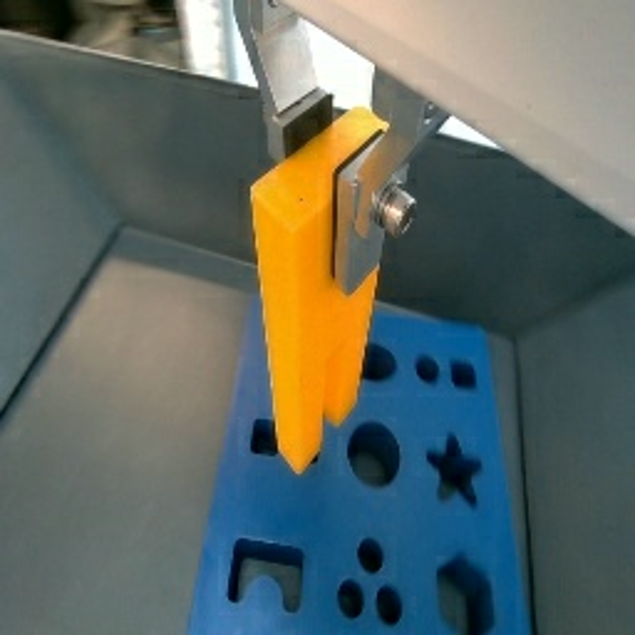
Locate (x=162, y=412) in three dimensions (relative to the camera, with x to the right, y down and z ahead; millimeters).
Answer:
(-143, 70, 373)

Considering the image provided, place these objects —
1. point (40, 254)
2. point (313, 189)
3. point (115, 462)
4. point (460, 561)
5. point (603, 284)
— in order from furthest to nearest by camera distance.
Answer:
1. point (40, 254)
2. point (603, 284)
3. point (115, 462)
4. point (460, 561)
5. point (313, 189)

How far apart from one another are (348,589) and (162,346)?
257 mm

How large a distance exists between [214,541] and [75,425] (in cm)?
18.1

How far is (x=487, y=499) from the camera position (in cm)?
30.0

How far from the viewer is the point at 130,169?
438 millimetres

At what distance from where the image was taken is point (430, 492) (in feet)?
0.99

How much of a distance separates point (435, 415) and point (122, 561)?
275 millimetres

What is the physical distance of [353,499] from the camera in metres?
0.30

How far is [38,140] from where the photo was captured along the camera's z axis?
421mm

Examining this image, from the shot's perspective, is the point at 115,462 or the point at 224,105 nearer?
the point at 115,462

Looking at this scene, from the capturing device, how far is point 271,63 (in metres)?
0.12

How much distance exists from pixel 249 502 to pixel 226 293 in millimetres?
203

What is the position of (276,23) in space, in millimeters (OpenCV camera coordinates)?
(-10, -64, 112)

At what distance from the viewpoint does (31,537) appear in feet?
1.04

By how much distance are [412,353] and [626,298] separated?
20.2cm

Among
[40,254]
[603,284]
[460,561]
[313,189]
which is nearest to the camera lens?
[313,189]

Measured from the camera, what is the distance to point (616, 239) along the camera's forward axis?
1.159 ft

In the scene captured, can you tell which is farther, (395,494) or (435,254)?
(435,254)

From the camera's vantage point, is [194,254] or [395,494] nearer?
[395,494]

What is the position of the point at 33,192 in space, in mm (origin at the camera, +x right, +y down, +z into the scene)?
(-296, -101, 410)

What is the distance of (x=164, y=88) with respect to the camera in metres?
0.38

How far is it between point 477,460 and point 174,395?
0.28m
